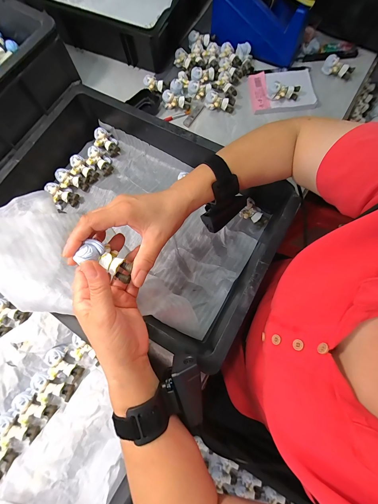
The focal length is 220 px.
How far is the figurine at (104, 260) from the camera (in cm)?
24.0
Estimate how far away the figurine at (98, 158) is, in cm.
45.5
